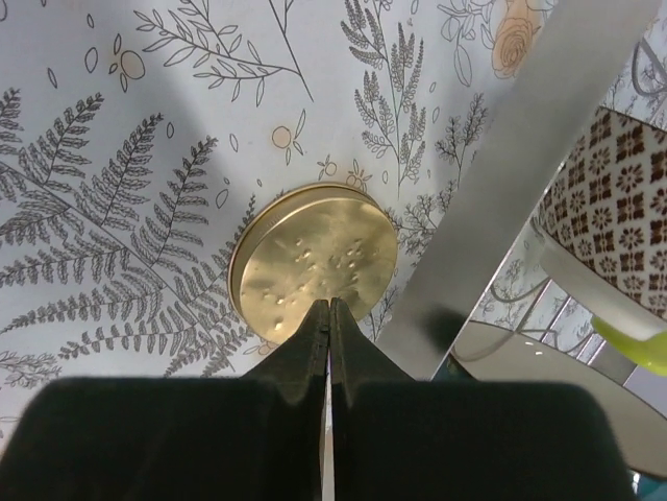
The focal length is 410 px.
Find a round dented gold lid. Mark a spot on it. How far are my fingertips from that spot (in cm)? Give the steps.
Where the fingertips would meet: at (330, 308), depth ≈ 14.9 cm
Round dented gold lid: at (323, 242), depth ≈ 18.3 cm
Ahead = object depth - fingertip depth = 18.3 - 14.9 = 3.4 cm
Right of the fingertips ≈ -0.3 cm
Down from the fingertips ≈ -2.5 cm
Straight-line distance = √(ahead² + right² + down²) = √(3.4² + (-0.3)² + (-2.5)²) = 4.2 cm
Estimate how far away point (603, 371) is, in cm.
34.0
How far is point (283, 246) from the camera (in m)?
0.174
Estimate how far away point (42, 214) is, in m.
0.133
